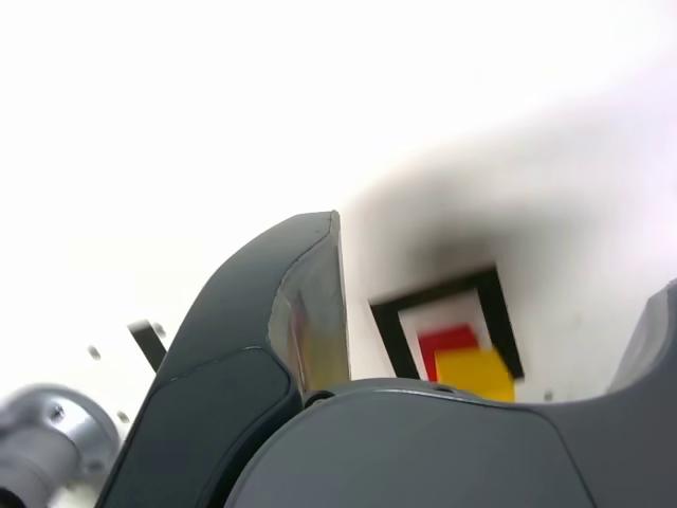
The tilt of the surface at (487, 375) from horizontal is 89 degrees.
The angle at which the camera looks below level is 71 degrees.
